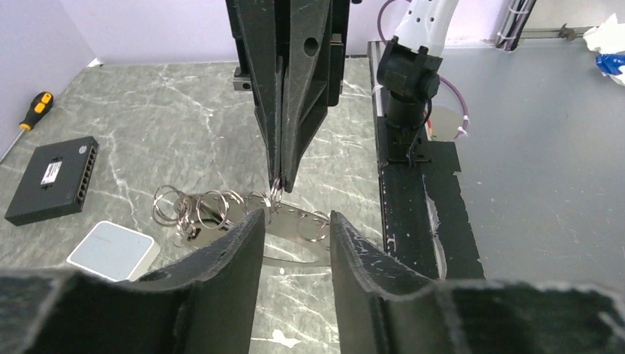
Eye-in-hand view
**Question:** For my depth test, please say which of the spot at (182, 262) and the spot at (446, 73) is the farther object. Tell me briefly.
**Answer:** Probably the spot at (446, 73).

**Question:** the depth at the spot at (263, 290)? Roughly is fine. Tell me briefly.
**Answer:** 41 cm from the camera.

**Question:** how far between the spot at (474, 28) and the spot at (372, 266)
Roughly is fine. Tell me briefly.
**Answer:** Just about 82 cm.

